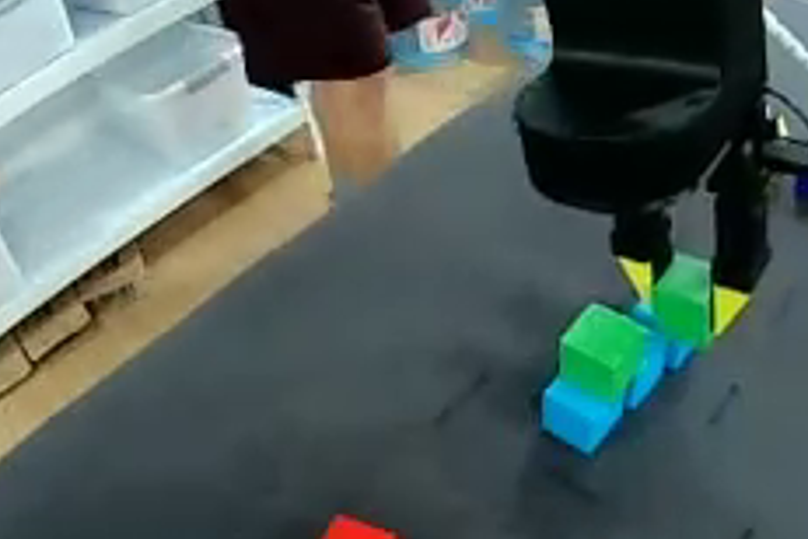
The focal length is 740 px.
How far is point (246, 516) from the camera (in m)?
0.36
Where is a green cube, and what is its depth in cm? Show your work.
Location: (603, 348)
Edges: (582, 390), (621, 311)
Apparent size = sqrt((621 - 582)^2 + (390 - 311)^2) = 88 px
Physical size: about 4.1 cm
Depth = focal length * physical size / apparent size = 740 * 4.1 / 88 = 34.5 cm
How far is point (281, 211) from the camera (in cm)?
176.4
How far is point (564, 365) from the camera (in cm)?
33.5
